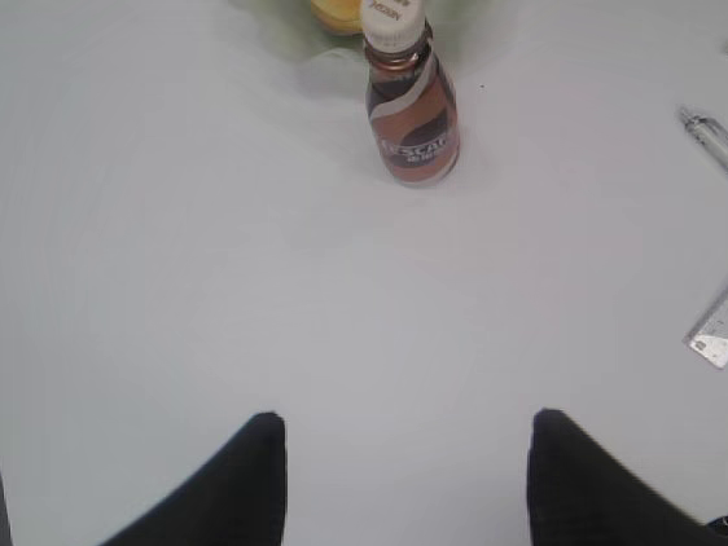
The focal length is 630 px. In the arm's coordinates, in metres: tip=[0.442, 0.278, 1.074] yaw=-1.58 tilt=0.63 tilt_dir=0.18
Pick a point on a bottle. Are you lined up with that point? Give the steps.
Bottle: pixel (412, 106)
Going straight down, the gripper lands at: (465, 454)
Error right in the image ~ -0.023 m
Error up in the image ~ 0.196 m
Image right, in the arm's axes = (cos(yaw), sin(yaw)) = (cos(-1.58), sin(-1.58)) = (-0.009, -1.000)
Image up, in the arm's axes = (-sin(yaw), cos(yaw)) = (1.000, -0.009)
Move = error right * image right + error up * image up = -0.023 * (-0.009, -1.000) + 0.196 * (1.000, -0.009) = (0.196, 0.021) m
Goal = tip + move = (0.442, 0.278) + (0.196, 0.021) = (0.638, 0.299) m
Length of the move = sqrt(0.196**2 + 0.021**2) = 0.197 m
Lined up (within 0.02 m)? 0.197 >= 0.02, so no
